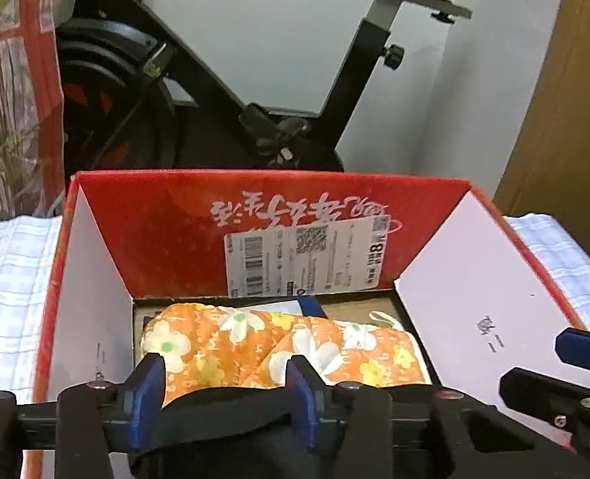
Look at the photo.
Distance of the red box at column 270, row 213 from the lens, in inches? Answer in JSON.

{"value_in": 12.9}

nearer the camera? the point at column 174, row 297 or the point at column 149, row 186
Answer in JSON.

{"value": "point at column 149, row 186"}

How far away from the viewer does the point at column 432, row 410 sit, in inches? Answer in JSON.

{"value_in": 3.7}

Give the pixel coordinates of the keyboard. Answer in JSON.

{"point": null}

